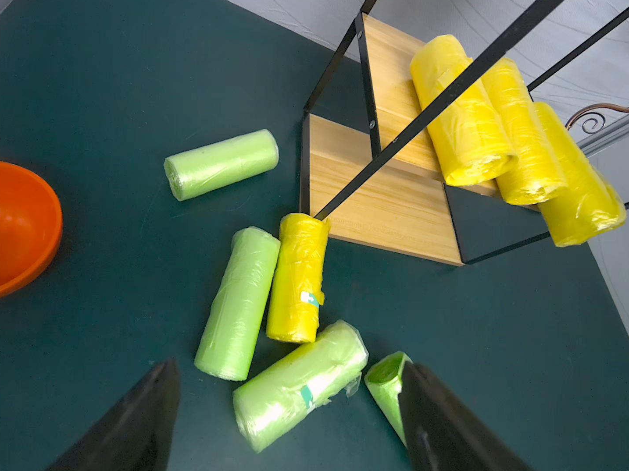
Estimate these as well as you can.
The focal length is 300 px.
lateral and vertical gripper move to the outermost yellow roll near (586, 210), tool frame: right by 25.3 cm, down by 2.3 cm
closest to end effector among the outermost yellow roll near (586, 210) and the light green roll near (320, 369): light green roll
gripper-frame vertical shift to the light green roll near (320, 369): down by 17.0 cm
